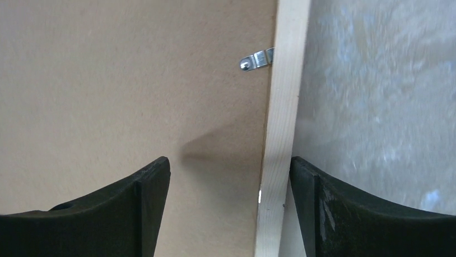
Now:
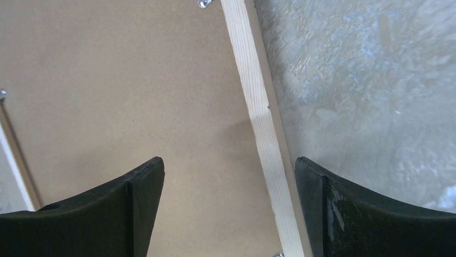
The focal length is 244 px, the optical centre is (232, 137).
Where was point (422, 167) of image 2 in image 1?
[402, 174]
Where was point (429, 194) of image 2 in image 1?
[409, 200]
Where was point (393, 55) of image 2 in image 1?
[370, 61]
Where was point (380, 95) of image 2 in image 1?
[358, 102]
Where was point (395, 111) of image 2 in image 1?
[374, 118]
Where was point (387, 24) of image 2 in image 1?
[363, 28]
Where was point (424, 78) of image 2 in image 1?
[401, 84]
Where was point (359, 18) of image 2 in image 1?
[334, 21]
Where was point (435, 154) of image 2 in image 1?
[414, 160]
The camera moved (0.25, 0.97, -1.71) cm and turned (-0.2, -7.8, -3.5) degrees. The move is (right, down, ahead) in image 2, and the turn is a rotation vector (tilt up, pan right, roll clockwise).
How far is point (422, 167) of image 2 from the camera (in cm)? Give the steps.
Match in image 1: (402, 174)
Lens distortion: small
Corrected for the turn = (402, 174) rotated by (0.2, 7.8, 3.5) degrees = (454, 190)
Disparity in x = 454 - 422 = 32 px
Pixels from centre = 454 - 232 = 222 px
Depth = (focal length × move right - pixels from centre × move ahead) / disparity = (244 × 0.25 - 222 × (-1.71)) / 32 = (61 - (-379.62)) / 32 = 440.62 / 32 = 13.8 cm
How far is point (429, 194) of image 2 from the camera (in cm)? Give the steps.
Match in image 1: (409, 200)
Lens distortion: small
Corrected for the turn = (409, 200) rotated by (0.2, 7.8, 3.5) degrees = (460, 220)
Disparity in x = 460 - 429 = 31 px
Pixels from centre = 460 - 232 = 228 px
Depth = (focal length × move right - pixels from centre × move ahead) / disparity = (244 × 0.25 - 228 × (-1.71)) / 31 = (61 - (-389.88)) / 31 = 450.88 / 31 = 14.5 cm
